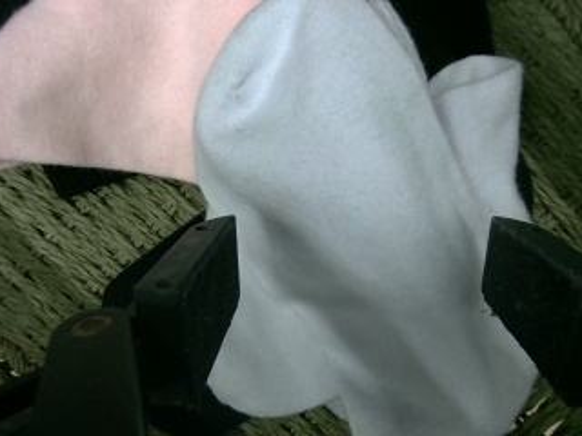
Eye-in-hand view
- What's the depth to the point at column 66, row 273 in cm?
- 16.9 cm
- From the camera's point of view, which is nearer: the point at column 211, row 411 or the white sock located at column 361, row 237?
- the white sock located at column 361, row 237
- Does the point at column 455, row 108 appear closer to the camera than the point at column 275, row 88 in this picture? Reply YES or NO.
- NO
